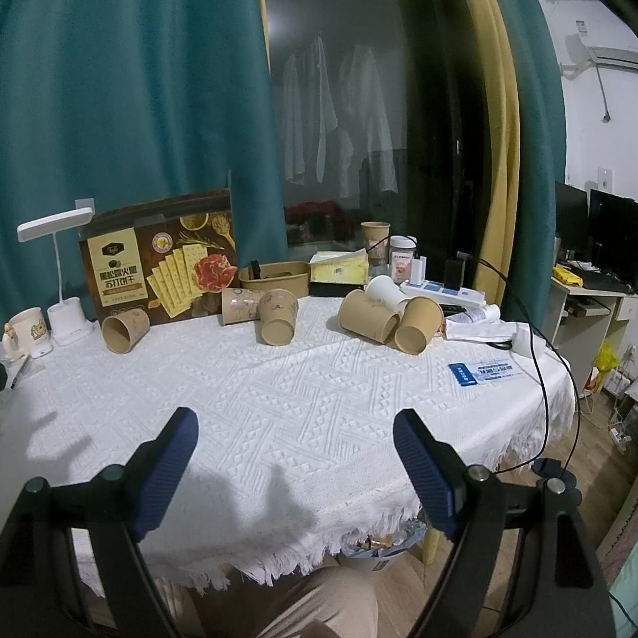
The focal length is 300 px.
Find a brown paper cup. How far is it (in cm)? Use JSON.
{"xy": [361, 315], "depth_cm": 47.5}
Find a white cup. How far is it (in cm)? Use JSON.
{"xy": [380, 289], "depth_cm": 54.0}
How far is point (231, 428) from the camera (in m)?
0.34
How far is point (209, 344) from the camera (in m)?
0.52
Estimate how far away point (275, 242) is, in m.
0.71
